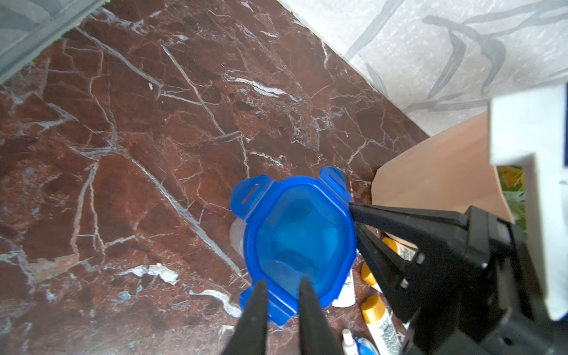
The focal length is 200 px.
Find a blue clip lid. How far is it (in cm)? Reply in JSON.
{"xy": [314, 253], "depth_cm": 15.5}
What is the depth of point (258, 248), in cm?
14.0
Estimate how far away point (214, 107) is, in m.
0.29
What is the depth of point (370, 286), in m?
0.33
